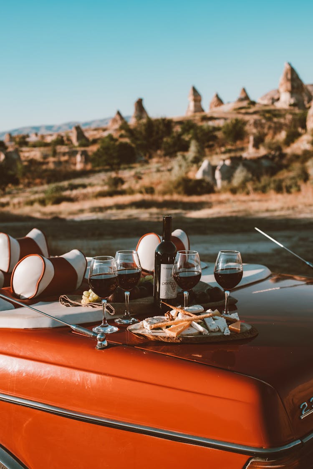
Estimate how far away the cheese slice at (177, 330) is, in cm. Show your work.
Opposite edges: (167, 334), (190, 322)
True span ≈ 9.5 cm
Span in pixels = sqrt((190 - 167)^2 + (334 - 322)^2) = 26 px
Focal length ≈ 460 px
Depth = focal length * true span / span in pixels = 460 * 9.5 / 26 = 168.1 cm
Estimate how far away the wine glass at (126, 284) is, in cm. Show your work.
Opposite edges: (127, 250), (128, 325)
True span ≈ 32.3 cm
Span in pixels = sqrt((128 - 127)^2 + (325 - 250)^2) = 75 px
Depth = focal length * true span / span in pixels = 460 * 32.3 / 75 = 198.1 cm
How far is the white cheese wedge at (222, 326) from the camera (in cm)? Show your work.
Opposite edges: (217, 316), (228, 335)
True span ≈ 8.2 cm
Span in pixels = sqrt((228 - 217)^2 + (335 - 316)^2) = 22 px
Depth = focal length * true span / span in pixels = 460 * 8.2 / 22 = 171.5 cm
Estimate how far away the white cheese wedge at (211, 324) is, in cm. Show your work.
Opposite edges: (207, 317), (215, 332)
True span ≈ 6.2 cm
Span in pixels = sqrt((215 - 207)^2 + (332 - 317)^2) = 17 px
Depth = focal length * true span / span in pixels = 460 * 6.2 / 17 = 167.8 cm
